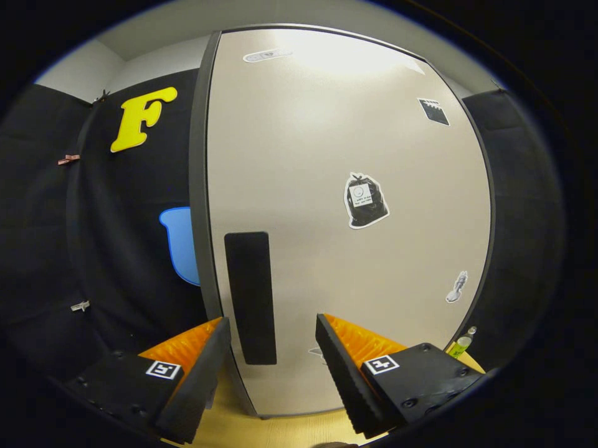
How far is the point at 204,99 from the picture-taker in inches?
6.10

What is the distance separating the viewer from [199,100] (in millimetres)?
155

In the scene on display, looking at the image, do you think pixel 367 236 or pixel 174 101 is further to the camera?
pixel 174 101

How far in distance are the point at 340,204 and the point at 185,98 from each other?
75.8cm

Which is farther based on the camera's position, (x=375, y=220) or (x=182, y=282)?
(x=182, y=282)

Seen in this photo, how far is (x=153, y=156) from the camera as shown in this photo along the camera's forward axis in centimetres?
52.7

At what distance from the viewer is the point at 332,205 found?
18.0cm

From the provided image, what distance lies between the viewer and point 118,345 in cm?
46.1

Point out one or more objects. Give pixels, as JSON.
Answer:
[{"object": "small yellow-green bottle", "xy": [461, 343]}, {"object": "tall black handle", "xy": [250, 297]}]

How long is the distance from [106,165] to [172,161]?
30.1 centimetres

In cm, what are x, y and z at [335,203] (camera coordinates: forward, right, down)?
(18.0, 3.3, -2.1)

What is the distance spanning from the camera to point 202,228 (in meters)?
0.16

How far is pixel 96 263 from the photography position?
1.542 ft

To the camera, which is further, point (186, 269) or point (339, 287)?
point (186, 269)

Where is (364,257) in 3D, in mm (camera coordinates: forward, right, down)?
(190, 65, 37)

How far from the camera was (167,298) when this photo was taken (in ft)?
1.86

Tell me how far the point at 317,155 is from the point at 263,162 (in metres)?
0.05

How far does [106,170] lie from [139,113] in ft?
0.93
